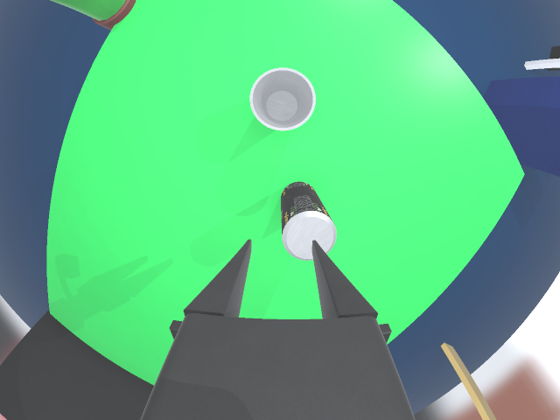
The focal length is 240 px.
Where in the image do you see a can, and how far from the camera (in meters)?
[304,221], 0.216 meters

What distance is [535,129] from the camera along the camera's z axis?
0.76 meters

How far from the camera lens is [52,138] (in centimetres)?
115.2

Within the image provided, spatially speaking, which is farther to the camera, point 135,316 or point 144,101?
point 135,316

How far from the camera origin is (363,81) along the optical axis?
0.29 meters

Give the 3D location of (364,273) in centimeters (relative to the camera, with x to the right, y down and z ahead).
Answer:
(15.0, 11.3, 39.5)

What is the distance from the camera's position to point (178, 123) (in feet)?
1.01

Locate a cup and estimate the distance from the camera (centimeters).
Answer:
(283, 99), 29.8 centimeters

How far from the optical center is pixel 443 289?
0.42 m

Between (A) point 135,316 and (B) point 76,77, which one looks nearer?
(A) point 135,316

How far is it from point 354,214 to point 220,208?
0.677 ft

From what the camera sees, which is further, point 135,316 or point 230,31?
point 135,316

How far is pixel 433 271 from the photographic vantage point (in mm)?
400

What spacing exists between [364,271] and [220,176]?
28.9 cm

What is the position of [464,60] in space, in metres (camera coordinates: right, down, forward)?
(1.225, -0.992, 1.019)

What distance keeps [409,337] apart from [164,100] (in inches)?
96.34

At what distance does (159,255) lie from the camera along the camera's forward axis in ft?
1.25

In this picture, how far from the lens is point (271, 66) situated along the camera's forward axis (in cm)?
28.6

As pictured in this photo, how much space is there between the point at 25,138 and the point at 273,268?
239.7 centimetres
